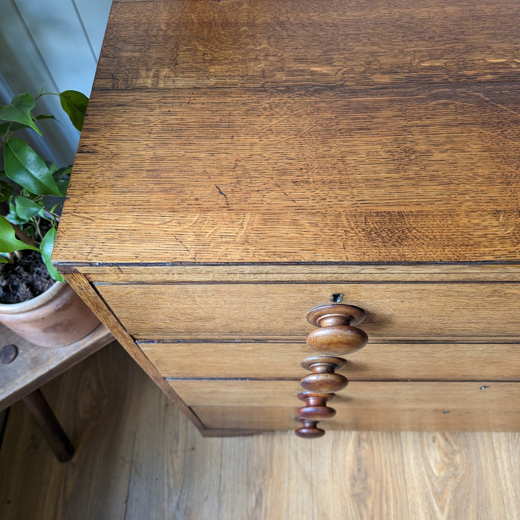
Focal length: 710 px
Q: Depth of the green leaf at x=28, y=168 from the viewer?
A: I'd say 801mm.
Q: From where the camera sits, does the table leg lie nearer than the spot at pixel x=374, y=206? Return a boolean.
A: False
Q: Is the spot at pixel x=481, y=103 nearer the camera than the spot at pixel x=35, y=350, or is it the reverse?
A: The spot at pixel x=481, y=103 is closer.
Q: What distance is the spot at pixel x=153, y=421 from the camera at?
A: Roughly 1317mm from the viewpoint.
